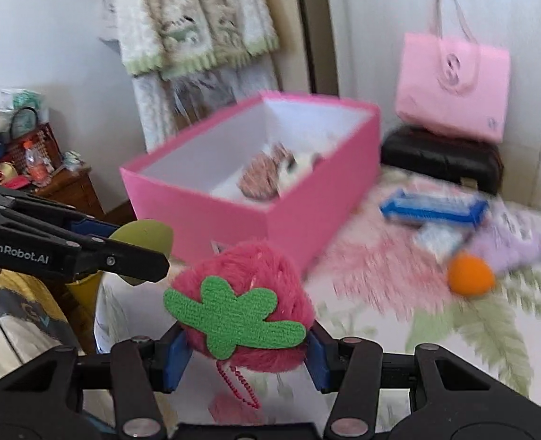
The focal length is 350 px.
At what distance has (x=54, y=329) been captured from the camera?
0.84m

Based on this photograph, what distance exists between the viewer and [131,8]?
2.778 feet

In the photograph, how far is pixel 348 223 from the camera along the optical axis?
0.42m

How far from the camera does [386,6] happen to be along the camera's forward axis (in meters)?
0.88

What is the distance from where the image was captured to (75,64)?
127.1cm

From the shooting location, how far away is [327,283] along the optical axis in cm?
34.6

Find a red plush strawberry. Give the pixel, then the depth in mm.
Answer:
(253, 285), 123 mm

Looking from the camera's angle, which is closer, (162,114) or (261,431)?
(261,431)

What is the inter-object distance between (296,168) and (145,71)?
0.82 metres

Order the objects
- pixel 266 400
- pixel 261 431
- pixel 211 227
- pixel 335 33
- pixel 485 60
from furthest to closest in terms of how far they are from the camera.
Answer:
1. pixel 335 33
2. pixel 485 60
3. pixel 211 227
4. pixel 266 400
5. pixel 261 431

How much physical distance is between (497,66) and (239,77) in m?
0.94

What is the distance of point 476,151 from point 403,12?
459 mm

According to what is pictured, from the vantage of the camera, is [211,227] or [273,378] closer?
[273,378]

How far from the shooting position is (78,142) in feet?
4.59

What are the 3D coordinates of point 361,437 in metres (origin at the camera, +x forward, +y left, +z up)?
(0.051, -0.016, -0.037)

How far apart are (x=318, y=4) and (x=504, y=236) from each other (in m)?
1.21

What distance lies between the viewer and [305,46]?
2.887 feet

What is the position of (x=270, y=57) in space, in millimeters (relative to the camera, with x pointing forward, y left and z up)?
(1275, -6, 634)
